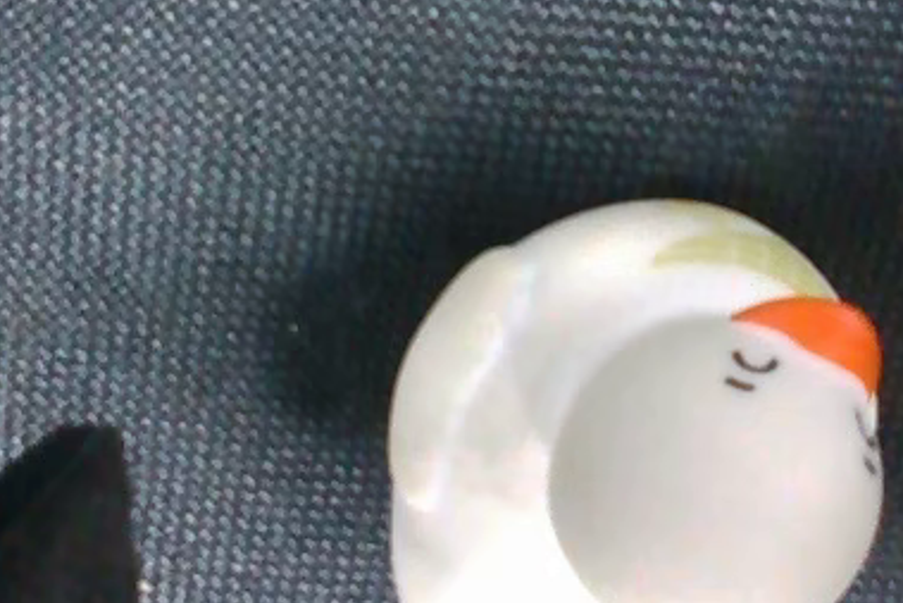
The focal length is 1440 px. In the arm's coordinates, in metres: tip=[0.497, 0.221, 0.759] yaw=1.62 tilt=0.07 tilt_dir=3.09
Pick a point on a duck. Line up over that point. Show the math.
Duck: pixel (634, 473)
Where the gripper would land: (556, 521)
Error right in the picture: about 0.006 m
Error up in the picture: about 0.008 m
Picture right, in the arm's axes = (cos(yaw), sin(yaw)) = (cos(1.62), sin(1.62)) = (-0.049, 0.999)
Picture up, in the arm's axes = (-sin(yaw), cos(yaw)) = (-0.999, -0.049)
Move = error right * picture right + error up * picture up = 0.006 * (-0.049, 0.999) + 0.008 * (-0.999, -0.049) = (-0.008, 0.006) m
New position = tip + move = (0.497, 0.221) + (-0.008, 0.006) = (0.489, 0.227) m
Length of the move = sqrt((-0.008)^2 + 0.006^2) = 0.010 m
Lined up to begin with (within 0.02 m)? 0.010 < 0.02, so yes
